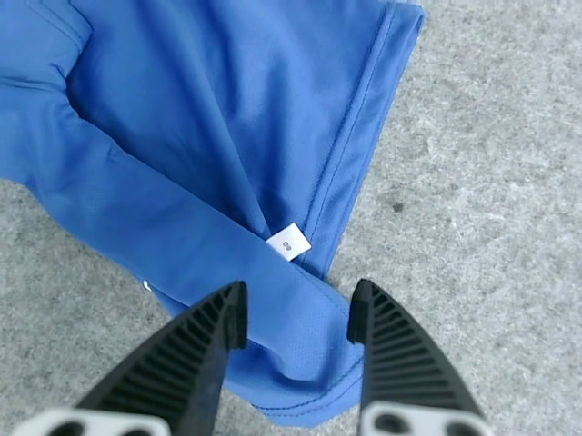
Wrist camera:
Operator: How far is the point at (313, 256) from where the picture was taken (millimeters)?
Robot: 213 millimetres.
Operator: What's the spatial distance between the point at (543, 301) and the point at (550, 410) (millimeters)?
Robot: 55 millimetres.
Operator: Along the viewing direction, how far away is the point at (446, 113) (millimeters)?
Robot: 232 millimetres.
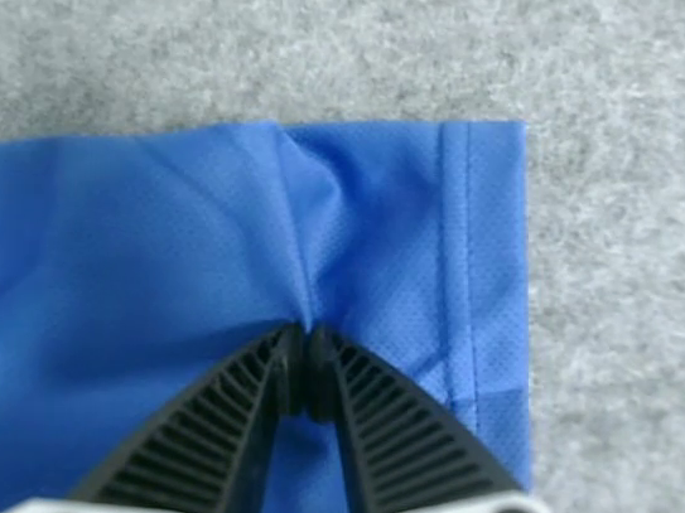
Operator: How far is the point at (616, 183) from where the picture was taken (millimeters)?
Robot: 143 millimetres.
Operator: What's the spatial distance between the point at (276, 174) and the point at (430, 317) (millimeters)?
Robot: 48 millimetres.
Operator: Along the viewing direction, how far away is the point at (628, 185) (millimeters)?
Robot: 142 millimetres.
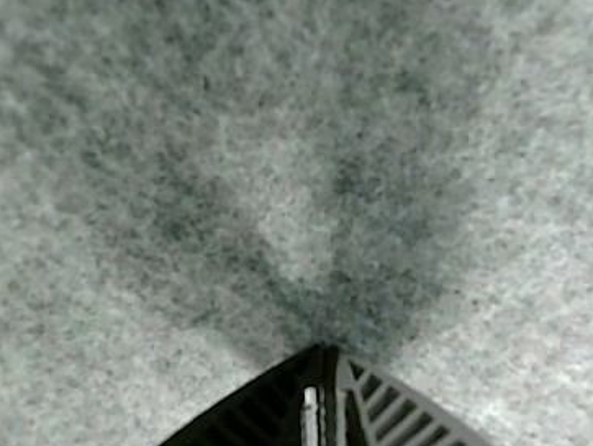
Operator: How far is the point at (128, 174) from where the picture was taken (millimeters)?
Robot: 132 millimetres.
Operator: What's the spatial distance between the point at (128, 174) and the point at (516, 177) (millimeters)?
Robot: 67 millimetres.
Operator: Along the viewing direction, how far away is the point at (503, 327) (millimeters)?
Robot: 135 millimetres.
